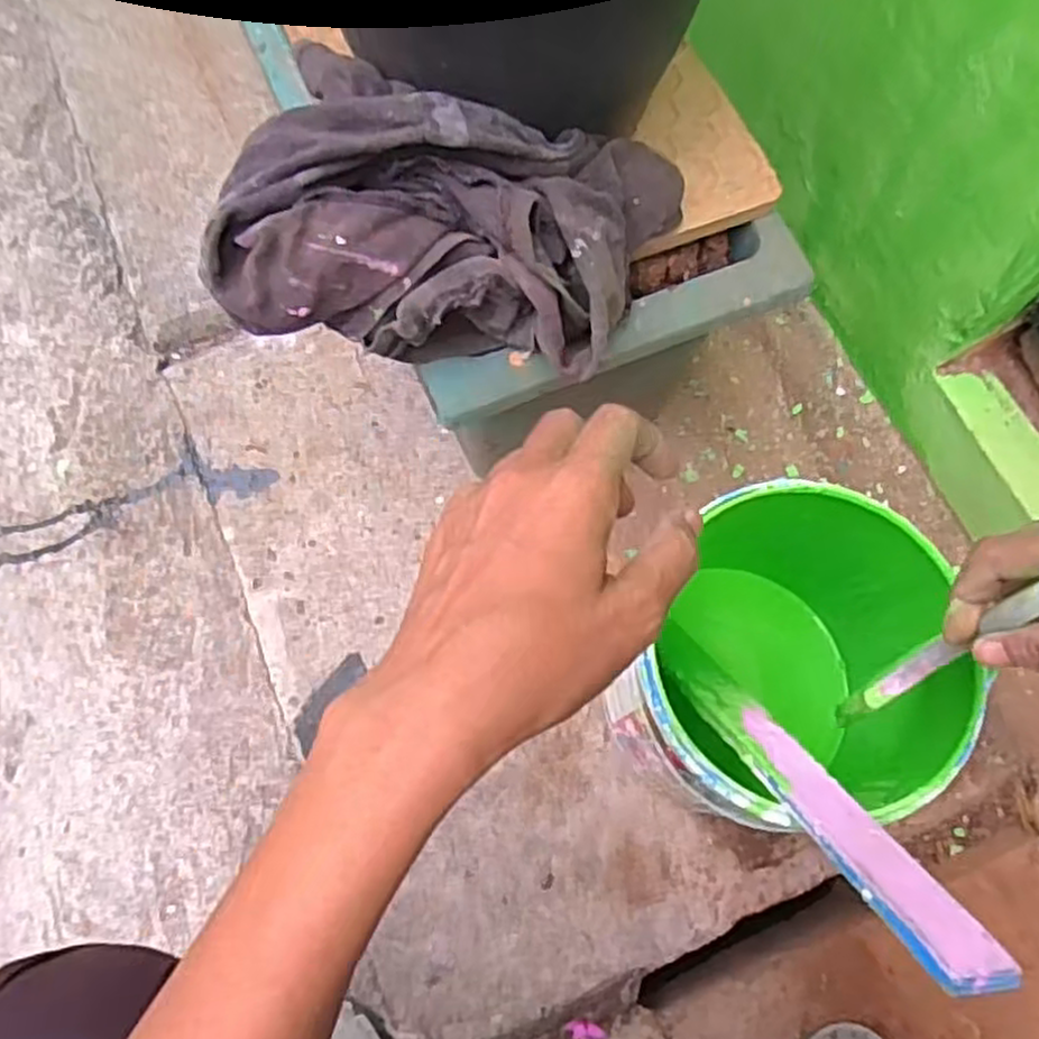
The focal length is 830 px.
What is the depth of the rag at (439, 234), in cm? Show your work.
Opposite edges: (223, 182), (628, 302)
Physical size ≈ 20.0 cm
Apparent size = √((628 − 223)² + (302 − 182)²) = 422 px
Depth = focal length × physical size ÷ apparent size = 830 × 20.0 ÷ 422 = 39.3 cm
